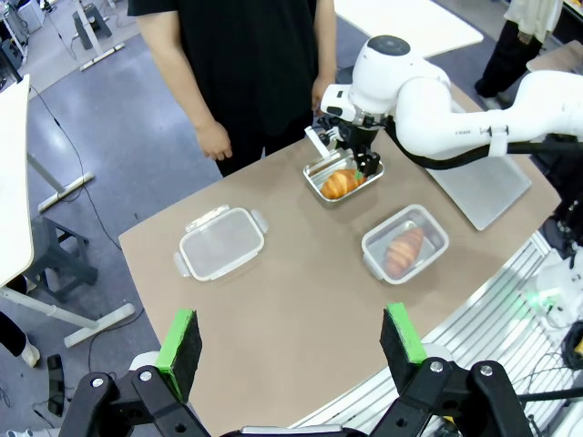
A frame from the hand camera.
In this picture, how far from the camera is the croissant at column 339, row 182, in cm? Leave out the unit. 78.5
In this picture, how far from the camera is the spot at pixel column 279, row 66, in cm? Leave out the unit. 71.3
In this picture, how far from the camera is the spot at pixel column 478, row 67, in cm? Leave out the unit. 242.9
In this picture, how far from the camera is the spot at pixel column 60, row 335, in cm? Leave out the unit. 149.6
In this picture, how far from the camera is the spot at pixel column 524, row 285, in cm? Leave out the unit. 83.7
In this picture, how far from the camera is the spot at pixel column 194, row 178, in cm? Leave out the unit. 191.5
